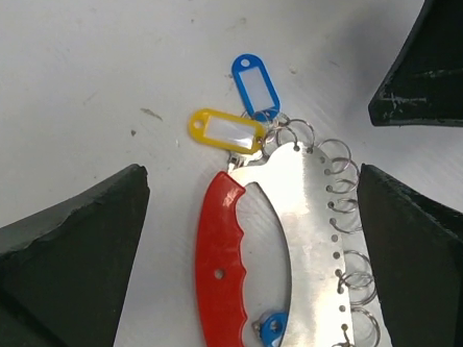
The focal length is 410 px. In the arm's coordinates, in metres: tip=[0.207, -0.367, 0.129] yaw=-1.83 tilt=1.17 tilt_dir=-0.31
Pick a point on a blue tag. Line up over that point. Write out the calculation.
Blue tag: at (257, 91)
Going straight down, the gripper lands at: (235, 201)
Gap right in the image ≈ 0.013 m
Gap up in the image ≈ 0.073 m
Image right, in the arm's axes = (cos(yaw), sin(yaw)) = (cos(-1.83), sin(-1.83)) = (-0.256, -0.967)
Image up, in the arm's axes = (-sin(yaw), cos(yaw)) = (0.967, -0.256)
Move = gap right × image right + gap up × image up = 0.013 × (-0.256, -0.967) + 0.073 × (0.967, -0.256) = (0.067, -0.031) m
Target = tip + move = (0.207, -0.367) + (0.067, -0.031) = (0.274, -0.398) m
Distance to move = √(0.067² + (-0.031)²) = 0.074 m
Already lined up (within 0.02 m)? 0.074 ≥ 0.02, so no
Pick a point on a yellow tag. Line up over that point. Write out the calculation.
Yellow tag: at (217, 129)
Going straight down, the gripper lands at: (235, 201)
Gap right in the image ≈ -0.012 m
Gap up in the image ≈ 0.045 m
Image right, in the arm's axes = (cos(yaw), sin(yaw)) = (cos(-1.83), sin(-1.83)) = (-0.256, -0.967)
Image up, in the arm's axes = (-sin(yaw), cos(yaw)) = (0.967, -0.256)
Move = gap right × image right + gap up × image up = -0.012 × (-0.256, -0.967) + 0.045 × (0.967, -0.256) = (0.047, 0.000) m
Target = tip + move = (0.207, -0.367) + (0.047, 0.000) = (0.254, -0.367) m
Distance to move = √(0.047² + 0.000²) = 0.047 m
Already lined up (within 0.02 m)? 0.047 ≥ 0.02, so no
